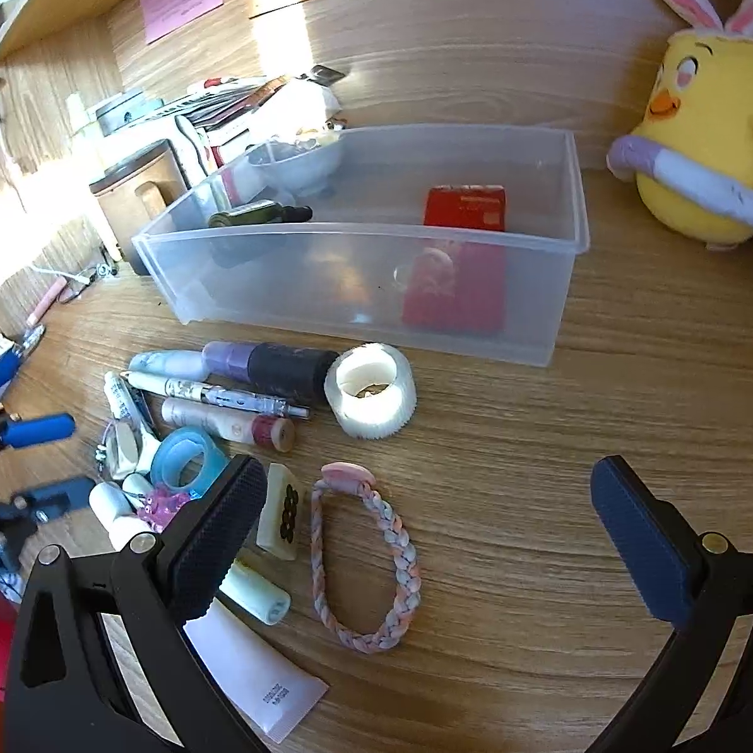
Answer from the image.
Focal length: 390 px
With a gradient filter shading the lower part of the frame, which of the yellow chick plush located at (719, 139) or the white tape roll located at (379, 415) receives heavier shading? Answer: The white tape roll
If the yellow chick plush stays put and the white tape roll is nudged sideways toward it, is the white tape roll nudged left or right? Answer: Right
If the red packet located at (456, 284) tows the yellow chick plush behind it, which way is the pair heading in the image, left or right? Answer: Left
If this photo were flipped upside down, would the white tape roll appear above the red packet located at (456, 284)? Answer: Yes
